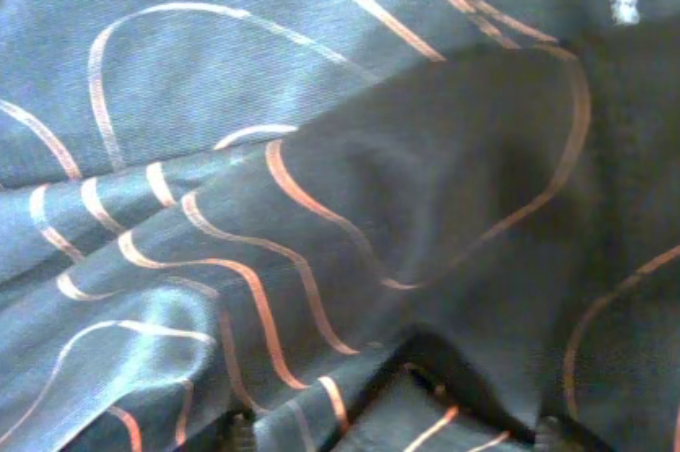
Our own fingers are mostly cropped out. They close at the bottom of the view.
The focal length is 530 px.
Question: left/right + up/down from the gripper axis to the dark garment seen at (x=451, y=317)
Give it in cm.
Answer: Right: 1.0 cm and up: 2.2 cm.

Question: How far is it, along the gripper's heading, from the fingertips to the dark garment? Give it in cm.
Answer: 0.6 cm.

